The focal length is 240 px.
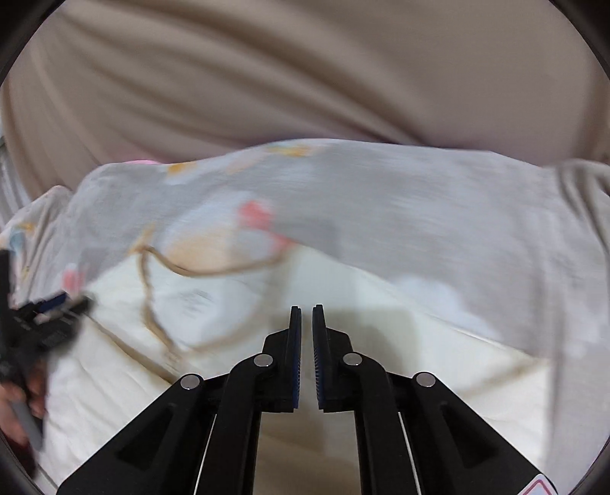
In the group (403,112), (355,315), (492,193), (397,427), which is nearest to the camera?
(397,427)

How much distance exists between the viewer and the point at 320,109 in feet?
0.869

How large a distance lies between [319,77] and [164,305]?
11.68 inches

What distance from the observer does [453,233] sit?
0.183 m

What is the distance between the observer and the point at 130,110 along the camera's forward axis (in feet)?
0.842

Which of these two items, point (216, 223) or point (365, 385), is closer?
point (365, 385)

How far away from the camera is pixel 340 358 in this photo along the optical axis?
77mm

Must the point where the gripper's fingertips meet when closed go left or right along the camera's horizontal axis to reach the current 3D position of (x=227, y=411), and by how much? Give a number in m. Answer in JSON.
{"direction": "left", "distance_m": 0.023}

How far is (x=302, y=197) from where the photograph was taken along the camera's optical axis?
222mm

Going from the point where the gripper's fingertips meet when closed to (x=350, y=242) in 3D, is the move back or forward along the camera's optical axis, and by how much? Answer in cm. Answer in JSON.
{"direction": "forward", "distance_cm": 5.6}

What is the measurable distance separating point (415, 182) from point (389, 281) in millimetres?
125

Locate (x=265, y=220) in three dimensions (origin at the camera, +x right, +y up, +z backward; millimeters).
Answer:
(-39, 30, -210)

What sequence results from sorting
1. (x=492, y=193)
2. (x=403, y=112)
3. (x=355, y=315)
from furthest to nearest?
(x=403, y=112) > (x=492, y=193) > (x=355, y=315)

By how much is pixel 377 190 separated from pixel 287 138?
0.549ft

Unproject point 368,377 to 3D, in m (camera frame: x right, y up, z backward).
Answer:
(0.019, -0.039, -0.065)

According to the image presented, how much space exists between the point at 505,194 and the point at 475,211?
2.53 inches

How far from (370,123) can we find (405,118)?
0.049 m

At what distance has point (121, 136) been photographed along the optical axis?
305mm

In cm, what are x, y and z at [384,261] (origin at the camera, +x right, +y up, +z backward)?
(5.9, -0.6, -17.4)

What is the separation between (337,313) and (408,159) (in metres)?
0.211

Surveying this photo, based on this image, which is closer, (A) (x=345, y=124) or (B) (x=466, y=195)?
(B) (x=466, y=195)

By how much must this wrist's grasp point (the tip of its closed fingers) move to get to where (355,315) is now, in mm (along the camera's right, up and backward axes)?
(29, -3, -14)

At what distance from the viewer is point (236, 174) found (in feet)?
0.927

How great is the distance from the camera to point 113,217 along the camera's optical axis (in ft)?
0.977

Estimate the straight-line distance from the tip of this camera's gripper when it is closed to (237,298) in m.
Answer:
0.066

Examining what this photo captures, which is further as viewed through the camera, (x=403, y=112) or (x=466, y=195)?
(x=403, y=112)

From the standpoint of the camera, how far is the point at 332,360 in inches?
3.10
